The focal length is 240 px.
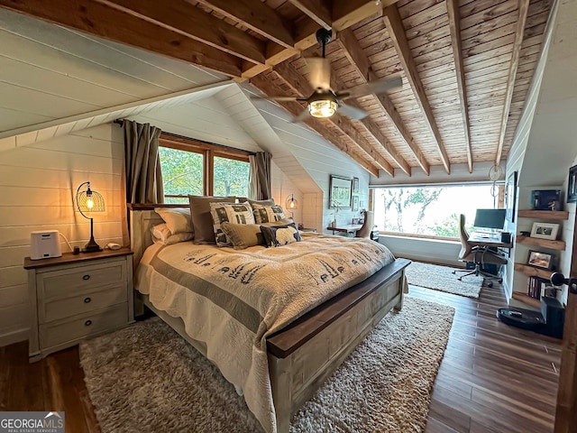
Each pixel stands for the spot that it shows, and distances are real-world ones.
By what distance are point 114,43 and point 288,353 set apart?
273 centimetres

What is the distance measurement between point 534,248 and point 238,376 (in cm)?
370

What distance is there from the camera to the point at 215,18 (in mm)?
2090

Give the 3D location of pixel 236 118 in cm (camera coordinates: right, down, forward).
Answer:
(-83, -156, 376)

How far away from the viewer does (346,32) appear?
91.2 inches

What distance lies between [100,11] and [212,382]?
283 cm

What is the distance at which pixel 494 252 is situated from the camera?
3.81 m

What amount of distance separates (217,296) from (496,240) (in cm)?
436

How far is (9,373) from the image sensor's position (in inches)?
67.7

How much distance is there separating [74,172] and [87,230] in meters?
0.61

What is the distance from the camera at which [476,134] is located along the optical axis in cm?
388

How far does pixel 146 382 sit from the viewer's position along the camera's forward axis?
165 cm

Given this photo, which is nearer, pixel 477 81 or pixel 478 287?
pixel 477 81

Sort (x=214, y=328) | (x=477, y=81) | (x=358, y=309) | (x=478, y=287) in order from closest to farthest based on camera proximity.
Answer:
(x=214, y=328) < (x=358, y=309) < (x=477, y=81) < (x=478, y=287)

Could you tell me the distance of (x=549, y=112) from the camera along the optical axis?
204 cm

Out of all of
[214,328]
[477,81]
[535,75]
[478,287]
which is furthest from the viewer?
[478,287]

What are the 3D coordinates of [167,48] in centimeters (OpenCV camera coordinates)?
(-107, -148, 208)

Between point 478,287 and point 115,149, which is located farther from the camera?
point 478,287

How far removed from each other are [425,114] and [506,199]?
245cm

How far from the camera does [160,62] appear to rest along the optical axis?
2293 mm

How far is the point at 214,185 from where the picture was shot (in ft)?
12.1

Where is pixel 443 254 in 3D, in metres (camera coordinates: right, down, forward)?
(3.36, 0.83, 5.13)

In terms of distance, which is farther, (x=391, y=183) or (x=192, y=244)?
(x=391, y=183)
